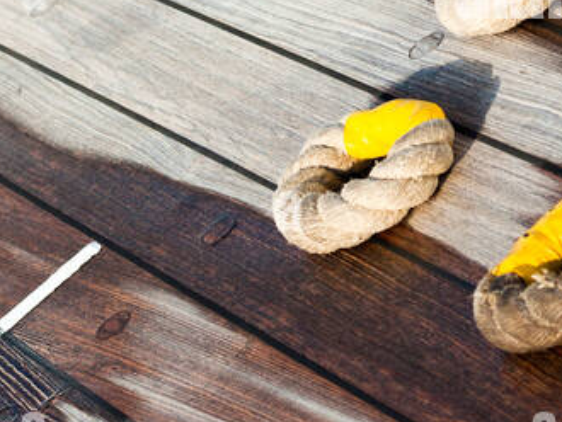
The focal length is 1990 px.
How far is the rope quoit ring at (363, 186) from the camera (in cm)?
376.6
